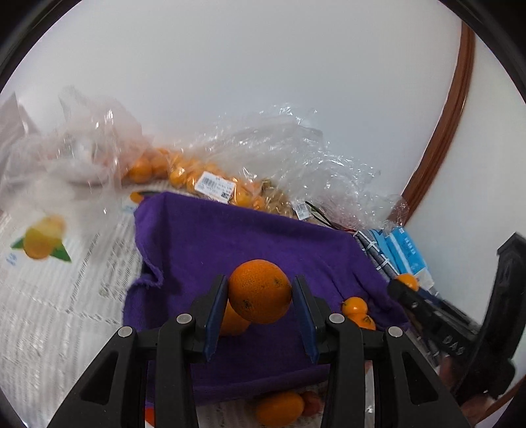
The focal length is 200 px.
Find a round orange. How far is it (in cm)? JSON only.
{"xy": [260, 290], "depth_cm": 10.8}
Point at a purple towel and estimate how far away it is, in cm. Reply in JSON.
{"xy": [250, 237], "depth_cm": 27.2}
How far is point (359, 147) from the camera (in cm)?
44.9
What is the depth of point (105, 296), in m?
0.13
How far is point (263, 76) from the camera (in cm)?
30.5
